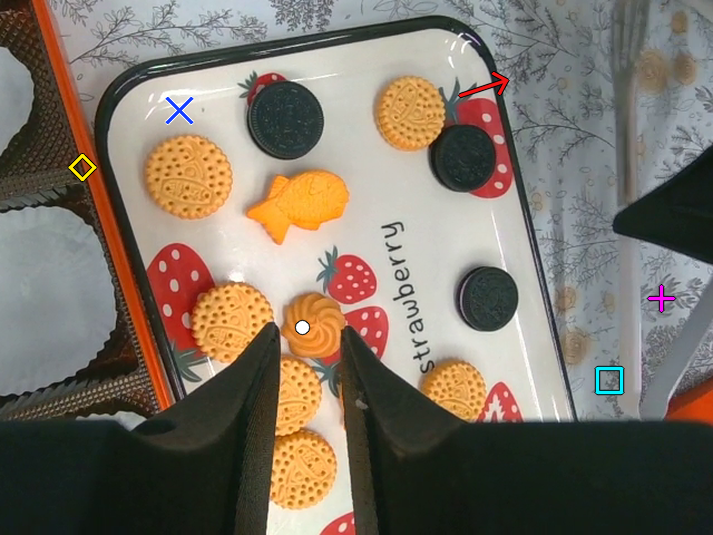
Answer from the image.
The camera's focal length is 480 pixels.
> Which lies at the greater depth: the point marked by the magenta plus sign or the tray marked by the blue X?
the point marked by the magenta plus sign
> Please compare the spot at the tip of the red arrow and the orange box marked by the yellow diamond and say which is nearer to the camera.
the orange box marked by the yellow diamond
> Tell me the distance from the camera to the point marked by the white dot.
290 mm
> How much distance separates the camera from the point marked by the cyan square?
410 mm
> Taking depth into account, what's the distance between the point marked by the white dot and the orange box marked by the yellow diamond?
147 mm
